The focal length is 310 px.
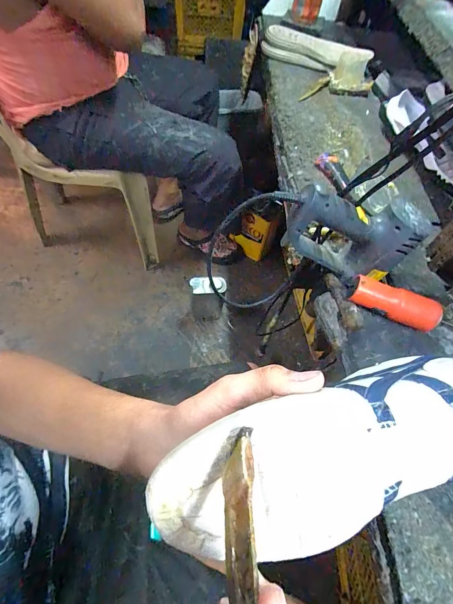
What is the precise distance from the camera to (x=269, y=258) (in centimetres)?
121.0

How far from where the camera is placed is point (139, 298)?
1.149m

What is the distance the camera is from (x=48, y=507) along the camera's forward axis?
36.0cm

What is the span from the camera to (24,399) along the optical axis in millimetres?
290

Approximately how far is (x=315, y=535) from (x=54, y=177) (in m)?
1.010

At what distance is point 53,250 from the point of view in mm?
1236

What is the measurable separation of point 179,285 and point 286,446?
1.038 m

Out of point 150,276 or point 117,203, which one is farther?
point 117,203

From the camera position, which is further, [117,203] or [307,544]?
[117,203]

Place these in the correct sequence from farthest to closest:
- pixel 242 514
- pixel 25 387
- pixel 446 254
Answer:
pixel 446 254, pixel 25 387, pixel 242 514

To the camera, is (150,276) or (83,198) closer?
(150,276)

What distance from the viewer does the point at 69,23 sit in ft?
2.034

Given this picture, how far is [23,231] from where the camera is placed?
4.220ft

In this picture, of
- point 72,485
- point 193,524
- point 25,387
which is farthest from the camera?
point 72,485

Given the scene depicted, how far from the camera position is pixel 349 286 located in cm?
45.3

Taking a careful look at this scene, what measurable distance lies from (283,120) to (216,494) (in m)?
0.751

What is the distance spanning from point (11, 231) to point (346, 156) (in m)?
1.306

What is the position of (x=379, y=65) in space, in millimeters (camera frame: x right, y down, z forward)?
(385, -595, 786)

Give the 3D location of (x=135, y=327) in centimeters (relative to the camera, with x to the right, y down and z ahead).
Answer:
(-31.8, 9.0, 109.2)

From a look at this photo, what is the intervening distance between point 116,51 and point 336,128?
0.552 m

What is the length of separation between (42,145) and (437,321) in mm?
966

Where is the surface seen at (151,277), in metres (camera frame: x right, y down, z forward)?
(-0.290, -0.094, 1.214)

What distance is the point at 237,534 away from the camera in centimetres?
14.8
